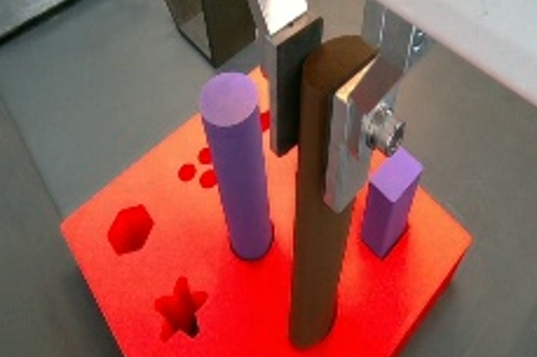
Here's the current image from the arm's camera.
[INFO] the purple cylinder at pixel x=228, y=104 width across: 2.7 cm
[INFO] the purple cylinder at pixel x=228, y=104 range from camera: 19.7 cm
